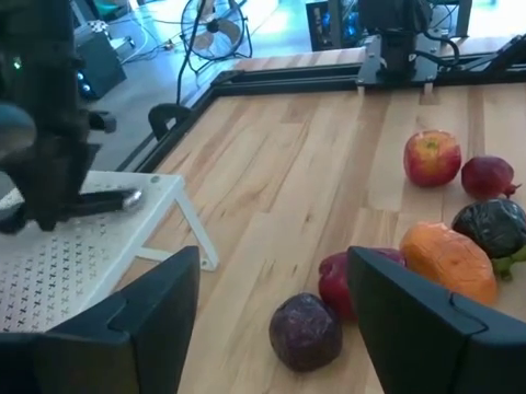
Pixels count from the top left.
If a scanner swept across the photo starting from its left edge, which would it reach first, the wrinkled dark purple fruit seen at (304,327) or the red apple seen at (433,149)? Answer in JSON.
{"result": "the wrinkled dark purple fruit"}
A gripper heading camera-right to come level with the red apple seen at (433,149) halts here. Which error is this, stopped short or overshot? Answer in JSON.
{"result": "stopped short"}
